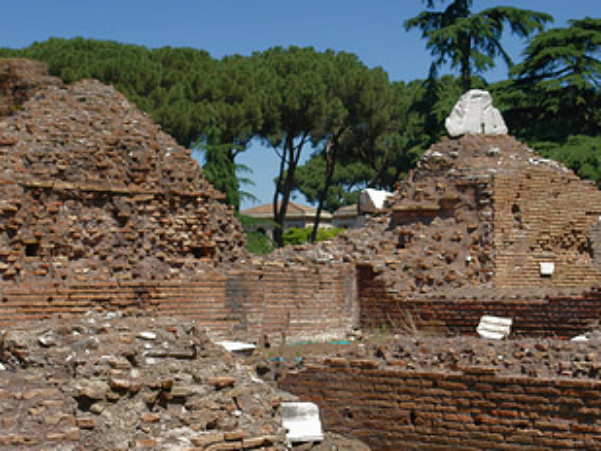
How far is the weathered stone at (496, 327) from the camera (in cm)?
1055.5
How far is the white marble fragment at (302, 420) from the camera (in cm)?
630.1
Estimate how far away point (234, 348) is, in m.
9.13
